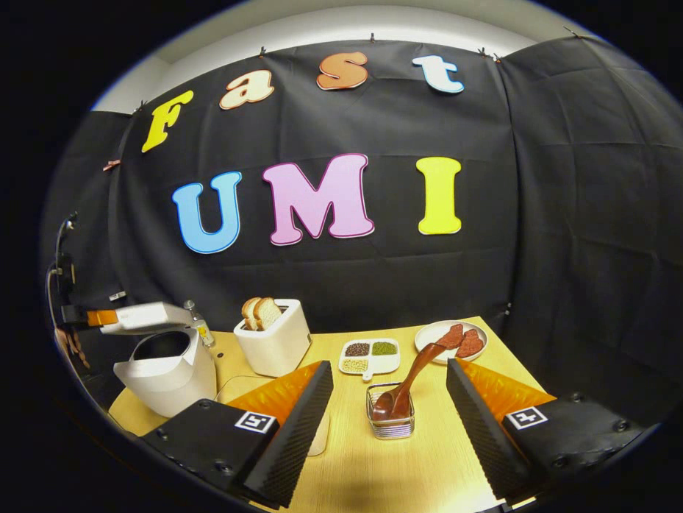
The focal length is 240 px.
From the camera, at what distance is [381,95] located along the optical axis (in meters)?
0.682

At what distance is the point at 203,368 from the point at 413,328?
2.080ft

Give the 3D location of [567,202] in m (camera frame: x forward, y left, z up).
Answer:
(0.514, -0.767, 0.224)

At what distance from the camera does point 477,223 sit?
0.770 meters

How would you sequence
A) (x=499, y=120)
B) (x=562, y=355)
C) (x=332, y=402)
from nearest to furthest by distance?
1. (x=332, y=402)
2. (x=562, y=355)
3. (x=499, y=120)

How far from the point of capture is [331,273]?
32.43 inches

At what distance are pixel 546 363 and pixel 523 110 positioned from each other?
1247 mm

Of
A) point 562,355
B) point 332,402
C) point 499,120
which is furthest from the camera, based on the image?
point 499,120

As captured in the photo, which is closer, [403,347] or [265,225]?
[403,347]

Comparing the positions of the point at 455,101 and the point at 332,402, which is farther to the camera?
the point at 455,101

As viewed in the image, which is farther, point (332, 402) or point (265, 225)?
point (265, 225)

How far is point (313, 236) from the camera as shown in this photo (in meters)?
0.798

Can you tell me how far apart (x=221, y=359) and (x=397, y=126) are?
1.071 m

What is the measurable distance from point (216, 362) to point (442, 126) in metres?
1.217

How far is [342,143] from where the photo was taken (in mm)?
728

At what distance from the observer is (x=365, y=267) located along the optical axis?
81.6 cm

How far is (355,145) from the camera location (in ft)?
2.389

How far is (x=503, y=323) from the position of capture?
87.5cm

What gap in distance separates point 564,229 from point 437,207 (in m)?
0.496

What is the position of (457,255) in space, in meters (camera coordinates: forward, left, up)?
(0.799, -0.427, 0.007)

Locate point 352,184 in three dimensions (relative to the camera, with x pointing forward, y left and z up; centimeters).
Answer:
(75.7, -3.0, 27.2)

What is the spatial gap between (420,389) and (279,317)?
0.399 metres

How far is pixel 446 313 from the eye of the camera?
85.2cm
